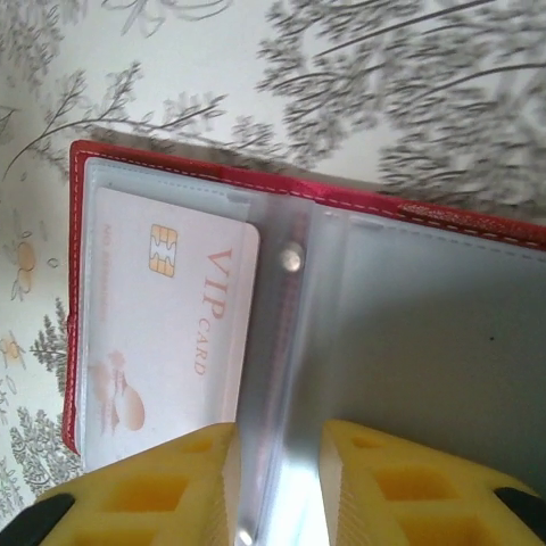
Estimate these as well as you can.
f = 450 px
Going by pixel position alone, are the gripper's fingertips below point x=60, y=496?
No.
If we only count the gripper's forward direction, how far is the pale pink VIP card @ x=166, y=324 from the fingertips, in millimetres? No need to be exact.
The pale pink VIP card @ x=166, y=324 is 34 millimeters ahead.
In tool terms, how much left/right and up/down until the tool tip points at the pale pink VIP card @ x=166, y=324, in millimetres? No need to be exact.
I'd say 31 millimeters left and 8 millimeters up.
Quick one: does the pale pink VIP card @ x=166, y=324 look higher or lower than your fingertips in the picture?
The pale pink VIP card @ x=166, y=324 is higher in the picture.
